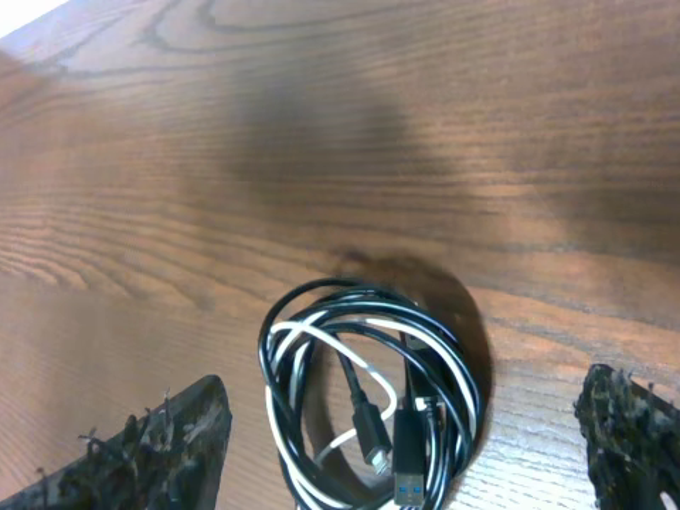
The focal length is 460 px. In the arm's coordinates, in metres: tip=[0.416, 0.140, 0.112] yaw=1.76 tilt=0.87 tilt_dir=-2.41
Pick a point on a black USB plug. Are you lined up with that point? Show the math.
Black USB plug: at (407, 418)
Where the gripper would land, going straight down: (540, 404)
Error right in the picture ≈ -0.054 m
Error up in the picture ≈ -0.006 m
Picture right, in the arm's axes = (cos(yaw), sin(yaw)) = (cos(1.76), sin(1.76)) = (-0.188, 0.982)
Picture up, in the arm's axes = (-sin(yaw), cos(yaw)) = (-0.982, -0.188)
Move = error right × picture right + error up × picture up = -0.054 × (-0.188, 0.982) + (-0.006) × (-0.982, -0.188) = (0.016, -0.052) m
Goal = tip + move = (0.416, 0.140) + (0.016, -0.052) = (0.432, 0.088) m
Length of the move = √(0.016² + (-0.052)²) = 0.054 m
Lined up (within 0.02 m)? 0.054 ≥ 0.02, so no
